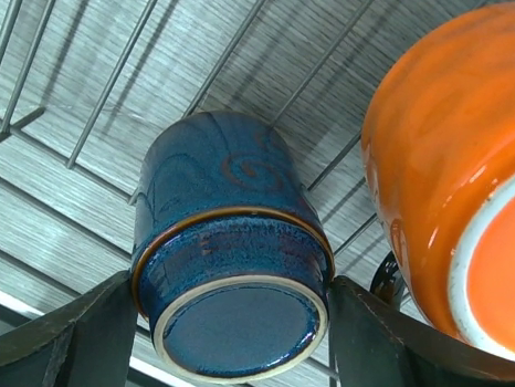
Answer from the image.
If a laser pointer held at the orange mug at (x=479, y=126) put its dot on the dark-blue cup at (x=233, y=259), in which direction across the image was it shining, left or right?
left
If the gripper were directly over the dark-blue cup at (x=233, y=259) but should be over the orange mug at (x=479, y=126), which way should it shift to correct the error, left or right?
right
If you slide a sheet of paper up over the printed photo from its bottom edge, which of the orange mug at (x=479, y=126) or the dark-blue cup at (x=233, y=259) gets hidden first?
the dark-blue cup
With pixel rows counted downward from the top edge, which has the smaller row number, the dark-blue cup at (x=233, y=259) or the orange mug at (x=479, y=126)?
the orange mug
